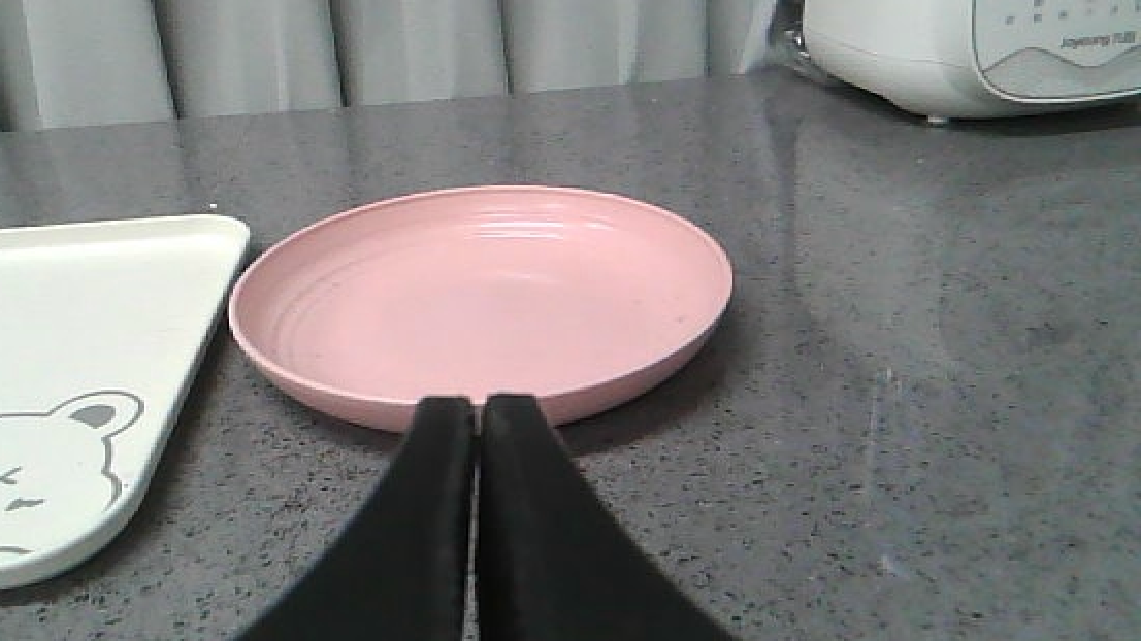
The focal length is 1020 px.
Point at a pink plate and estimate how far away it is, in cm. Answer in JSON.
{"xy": [570, 297], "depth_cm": 43.3}
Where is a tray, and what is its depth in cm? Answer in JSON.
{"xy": [11, 369], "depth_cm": 41.1}
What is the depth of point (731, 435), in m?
0.346
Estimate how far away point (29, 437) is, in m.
0.363
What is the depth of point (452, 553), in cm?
8.3
